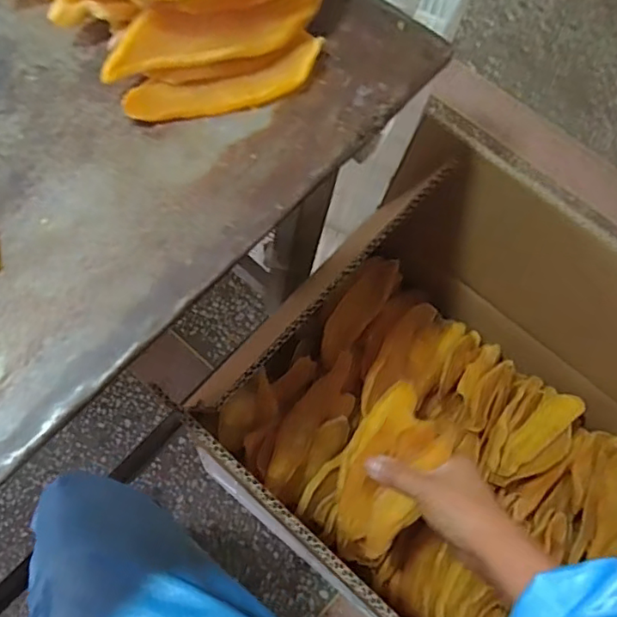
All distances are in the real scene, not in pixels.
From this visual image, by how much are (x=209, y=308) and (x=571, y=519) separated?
0.743m

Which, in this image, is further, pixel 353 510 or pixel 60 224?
pixel 353 510

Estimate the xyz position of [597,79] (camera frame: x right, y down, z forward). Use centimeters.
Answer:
(65.5, -51.6, 149.1)

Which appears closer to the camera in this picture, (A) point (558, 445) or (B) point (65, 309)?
(B) point (65, 309)

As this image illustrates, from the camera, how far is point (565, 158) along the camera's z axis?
4.529ft

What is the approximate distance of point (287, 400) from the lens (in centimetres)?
57.0

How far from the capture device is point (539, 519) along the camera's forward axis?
59.8 cm

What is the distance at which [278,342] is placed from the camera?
43.2 centimetres

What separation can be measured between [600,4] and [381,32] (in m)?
1.436

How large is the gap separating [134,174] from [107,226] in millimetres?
39

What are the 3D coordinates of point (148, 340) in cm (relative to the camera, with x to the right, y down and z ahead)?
(-9.1, 1.8, 30.8)

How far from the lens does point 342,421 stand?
1.940 feet

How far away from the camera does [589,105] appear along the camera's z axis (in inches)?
57.58

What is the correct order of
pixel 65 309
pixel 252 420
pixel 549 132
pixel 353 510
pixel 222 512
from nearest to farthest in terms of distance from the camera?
pixel 65 309 → pixel 353 510 → pixel 252 420 → pixel 222 512 → pixel 549 132

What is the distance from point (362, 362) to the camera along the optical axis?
60.8 centimetres

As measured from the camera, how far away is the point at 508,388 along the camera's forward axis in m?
0.632

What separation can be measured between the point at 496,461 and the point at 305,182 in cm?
37.3

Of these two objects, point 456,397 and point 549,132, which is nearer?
point 456,397

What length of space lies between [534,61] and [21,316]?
4.839 ft

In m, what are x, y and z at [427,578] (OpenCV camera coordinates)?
(0.116, 0.267, 0.542)

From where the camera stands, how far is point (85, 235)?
32.9cm

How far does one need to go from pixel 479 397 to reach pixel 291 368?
0.199 metres

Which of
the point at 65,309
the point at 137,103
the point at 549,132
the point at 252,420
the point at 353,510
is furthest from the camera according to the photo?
the point at 549,132
